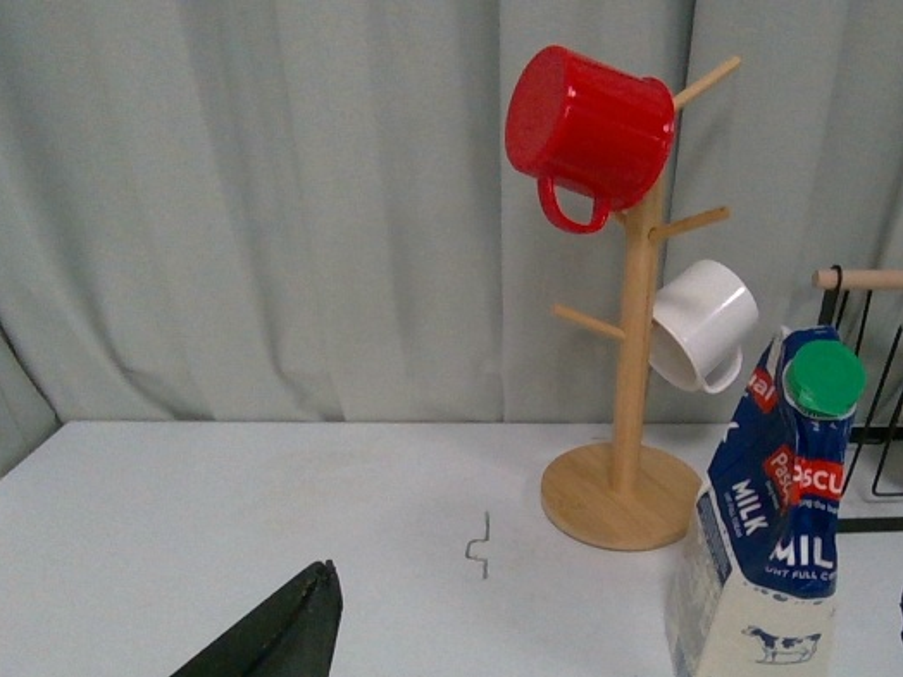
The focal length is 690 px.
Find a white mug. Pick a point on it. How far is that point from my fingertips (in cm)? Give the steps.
Where the fingertips would meet: pixel (606, 569), depth ~ 10.2 cm
White mug: pixel (705, 310), depth ~ 44.8 cm
Forward = object depth - fingertip depth = 44.8 - 10.2 = 34.6 cm
Right of the fingertips ~ 9.5 cm
Down from the fingertips ~ -9.5 cm
Total distance = sqrt(forward**2 + right**2 + down**2) = sqrt(34.6**2 + 9.5**2 + (-9.5)**2) = 37.1 cm
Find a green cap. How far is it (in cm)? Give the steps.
Position in the image: (824, 379)
Edge pixels: (795, 358), (857, 399)
Span in the image = sqrt((857 - 795)**2 + (399 - 358)**2) = 74 px
Physical span ~ 2.8 cm
Depth = focal length * physical span / span in the image = 690 * 2.8 / 74 = 26.1 cm
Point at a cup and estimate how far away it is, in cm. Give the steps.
Position in the image: (590, 128)
Edge pixels: (556, 225), (610, 67)
Span in the image = sqrt((610 - 556)**2 + (225 - 67)**2) = 167 px
Physical span ~ 8.1 cm
Depth = focal length * physical span / span in the image = 690 * 8.1 / 167 = 33.5 cm
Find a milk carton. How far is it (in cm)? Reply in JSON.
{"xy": [755, 584], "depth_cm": 29.6}
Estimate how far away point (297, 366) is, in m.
0.574
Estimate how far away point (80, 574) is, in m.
0.452
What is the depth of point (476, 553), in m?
0.476
